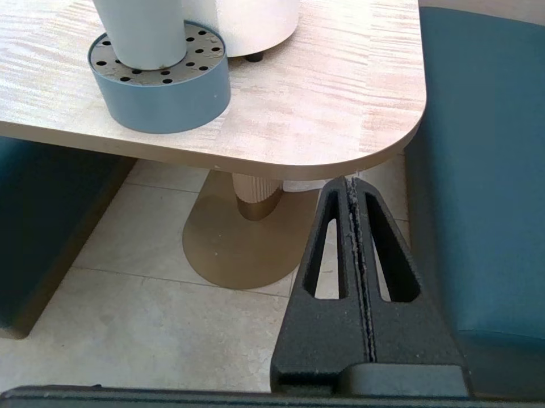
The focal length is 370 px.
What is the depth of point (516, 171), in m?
0.802
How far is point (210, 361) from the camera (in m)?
0.898
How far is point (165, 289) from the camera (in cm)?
100.7
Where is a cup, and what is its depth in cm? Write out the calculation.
Pixel: (139, 30)
Edges: (108, 35), (185, 35)
Size in the image = 185 - 108 = 77 px
Actual size ~ 6.1 cm
Depth = focal length * actual size / size in the image = 370 * 6.1 / 77 = 29.3 cm
